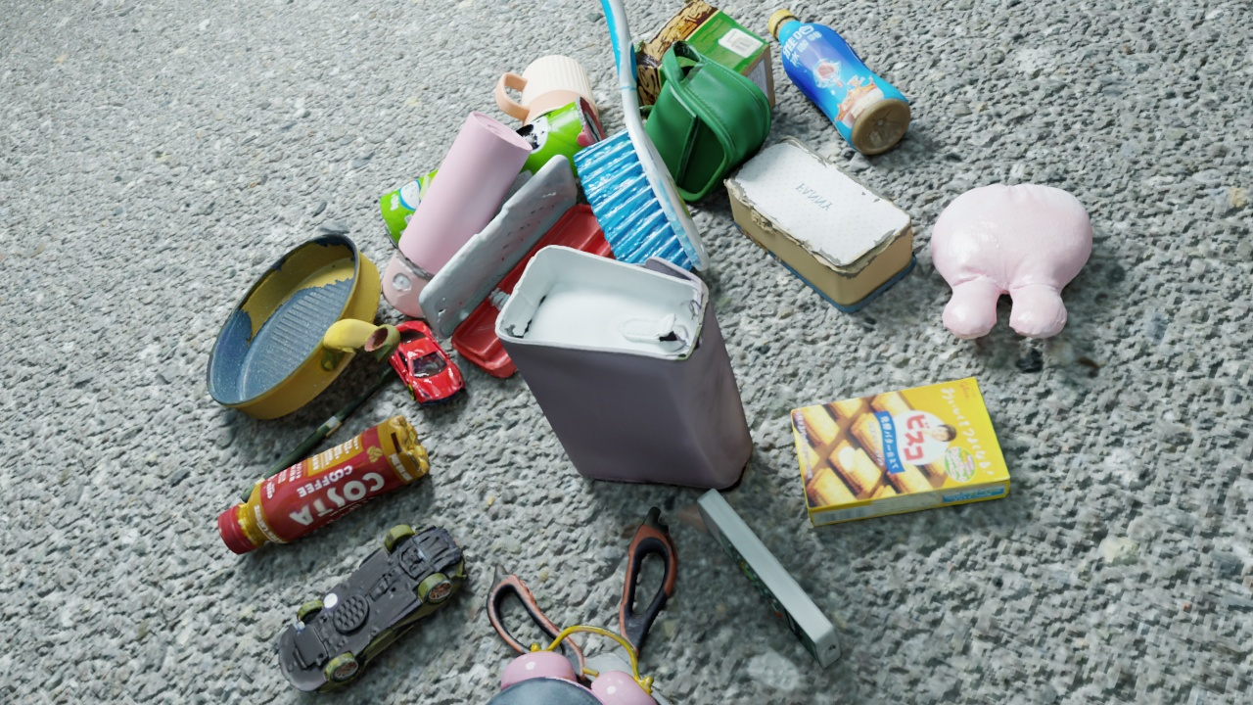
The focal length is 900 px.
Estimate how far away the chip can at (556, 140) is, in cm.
90.6
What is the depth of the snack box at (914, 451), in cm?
65.9
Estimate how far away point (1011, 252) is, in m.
0.69
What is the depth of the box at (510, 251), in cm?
83.1
